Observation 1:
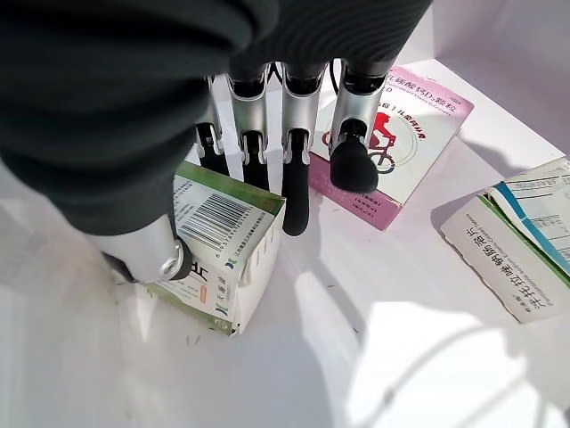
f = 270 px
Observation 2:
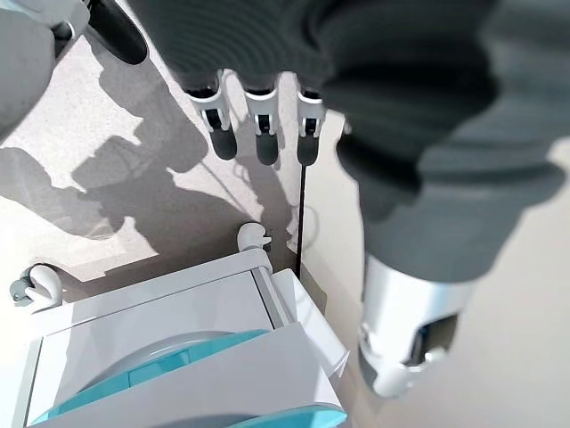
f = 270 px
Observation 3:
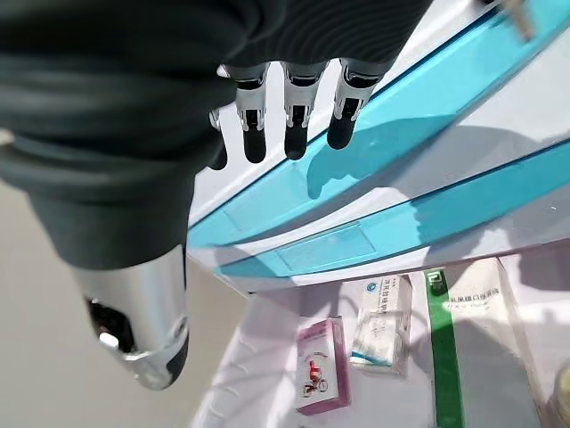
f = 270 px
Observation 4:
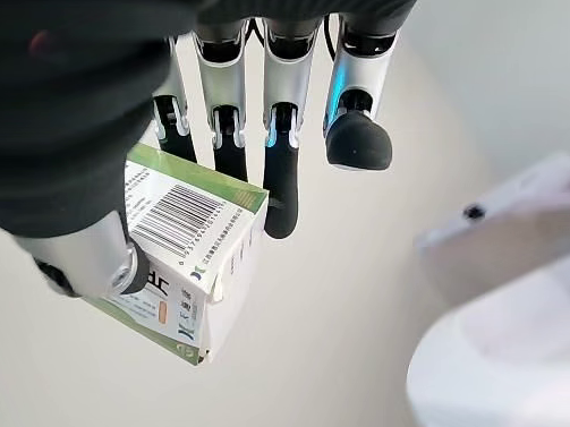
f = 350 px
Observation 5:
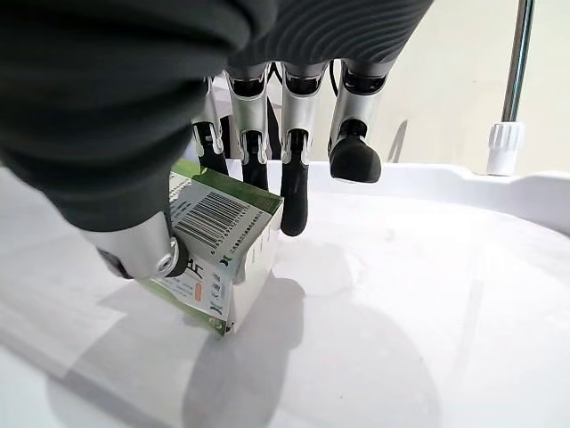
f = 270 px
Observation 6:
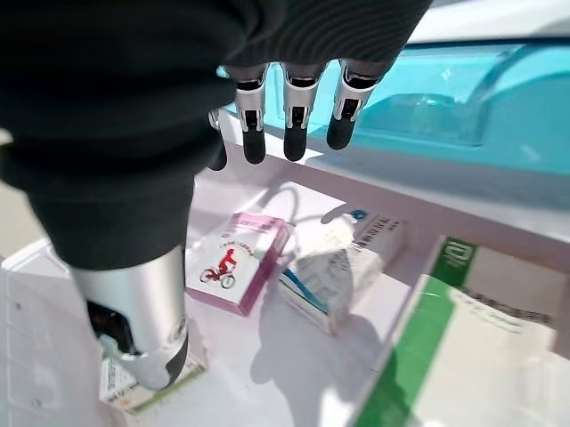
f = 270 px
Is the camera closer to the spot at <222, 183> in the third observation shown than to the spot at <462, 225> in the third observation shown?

no

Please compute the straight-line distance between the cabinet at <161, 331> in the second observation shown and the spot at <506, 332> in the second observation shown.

63.2 cm

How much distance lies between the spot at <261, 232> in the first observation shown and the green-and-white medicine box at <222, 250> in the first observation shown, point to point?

1.6 cm

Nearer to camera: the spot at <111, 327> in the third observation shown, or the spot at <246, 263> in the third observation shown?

the spot at <111, 327> in the third observation shown

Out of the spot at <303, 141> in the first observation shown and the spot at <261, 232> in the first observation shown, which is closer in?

the spot at <261, 232> in the first observation shown

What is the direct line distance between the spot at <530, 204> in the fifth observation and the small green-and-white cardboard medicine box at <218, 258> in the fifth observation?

31.0 cm

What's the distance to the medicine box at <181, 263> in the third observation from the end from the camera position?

9.4 cm

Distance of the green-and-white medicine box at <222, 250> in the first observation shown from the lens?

9.9 cm

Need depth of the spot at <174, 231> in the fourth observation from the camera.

10.1 cm

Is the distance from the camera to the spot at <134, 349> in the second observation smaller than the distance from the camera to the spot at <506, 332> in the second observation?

no

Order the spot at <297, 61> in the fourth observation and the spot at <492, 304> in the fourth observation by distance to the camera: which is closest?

the spot at <297, 61> in the fourth observation

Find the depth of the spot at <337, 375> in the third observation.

36.3 cm

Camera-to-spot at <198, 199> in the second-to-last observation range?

10.8 cm

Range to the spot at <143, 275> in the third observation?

6.5 cm

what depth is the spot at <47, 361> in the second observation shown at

58.1 cm

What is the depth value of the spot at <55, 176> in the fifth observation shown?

5.0 cm

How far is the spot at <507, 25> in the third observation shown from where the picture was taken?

11.9 cm

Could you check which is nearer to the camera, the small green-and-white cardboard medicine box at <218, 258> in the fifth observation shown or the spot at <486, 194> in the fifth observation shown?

the small green-and-white cardboard medicine box at <218, 258> in the fifth observation shown

